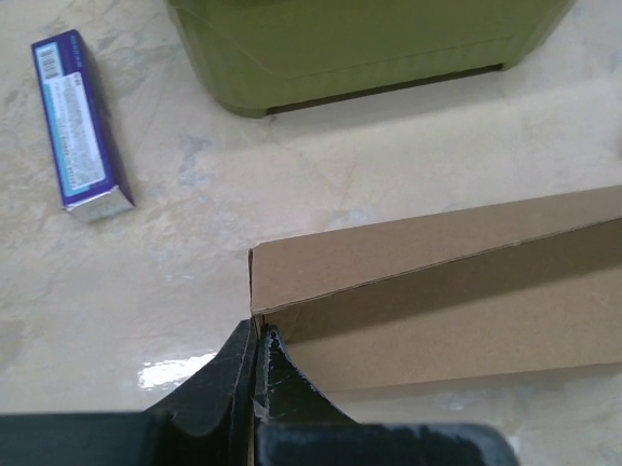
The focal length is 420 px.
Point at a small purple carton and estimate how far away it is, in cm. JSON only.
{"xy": [95, 189], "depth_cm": 35.0}
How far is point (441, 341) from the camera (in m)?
0.167
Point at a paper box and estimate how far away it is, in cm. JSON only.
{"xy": [508, 288], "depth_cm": 17.8}
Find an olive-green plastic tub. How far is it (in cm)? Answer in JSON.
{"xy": [262, 54], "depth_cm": 31.6}
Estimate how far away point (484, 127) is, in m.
0.392
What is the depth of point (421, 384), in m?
0.162
